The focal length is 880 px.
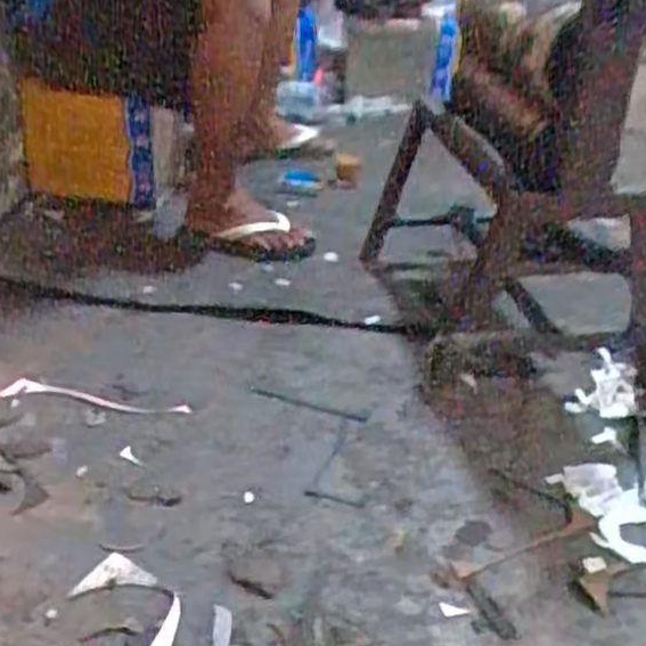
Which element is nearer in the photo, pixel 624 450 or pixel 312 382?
pixel 624 450

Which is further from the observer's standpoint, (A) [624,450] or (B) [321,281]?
(B) [321,281]

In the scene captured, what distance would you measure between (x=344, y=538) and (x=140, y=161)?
3.258ft

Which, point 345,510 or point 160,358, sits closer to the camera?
point 345,510

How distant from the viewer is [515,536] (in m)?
0.962

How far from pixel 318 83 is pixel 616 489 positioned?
4.570ft

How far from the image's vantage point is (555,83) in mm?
1029

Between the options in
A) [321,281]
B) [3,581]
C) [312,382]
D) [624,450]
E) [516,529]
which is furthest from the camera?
[321,281]

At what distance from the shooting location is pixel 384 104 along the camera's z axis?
226.4 centimetres

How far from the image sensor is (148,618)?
82.4 centimetres

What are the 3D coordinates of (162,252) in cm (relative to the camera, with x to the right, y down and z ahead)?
(-31.0, -13.6, 169.0)

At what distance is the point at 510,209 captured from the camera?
45.59 inches

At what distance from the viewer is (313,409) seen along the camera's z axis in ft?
3.767

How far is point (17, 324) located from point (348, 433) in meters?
0.543

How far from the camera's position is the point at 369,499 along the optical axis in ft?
3.293

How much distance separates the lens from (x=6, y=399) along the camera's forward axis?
1.145m

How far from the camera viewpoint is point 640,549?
0.933 m

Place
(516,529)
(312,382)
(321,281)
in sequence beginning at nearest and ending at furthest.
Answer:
(516,529), (312,382), (321,281)

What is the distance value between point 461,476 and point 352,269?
1.520 feet

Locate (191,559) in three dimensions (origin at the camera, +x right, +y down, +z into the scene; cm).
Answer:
(-13.6, 24.6, 89.7)

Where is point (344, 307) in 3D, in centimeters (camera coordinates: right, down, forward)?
(3.4, -2.5, 139.0)

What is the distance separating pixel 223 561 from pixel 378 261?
641 millimetres

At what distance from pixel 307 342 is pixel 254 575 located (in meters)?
0.461
